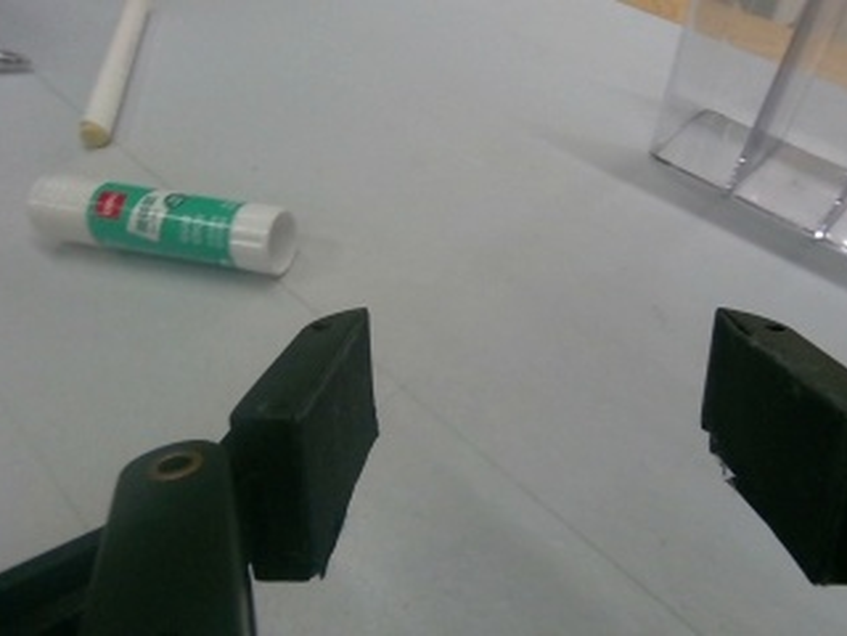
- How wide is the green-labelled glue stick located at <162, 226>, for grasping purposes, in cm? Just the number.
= 2.3
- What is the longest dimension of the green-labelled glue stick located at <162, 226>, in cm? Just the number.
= 9.9
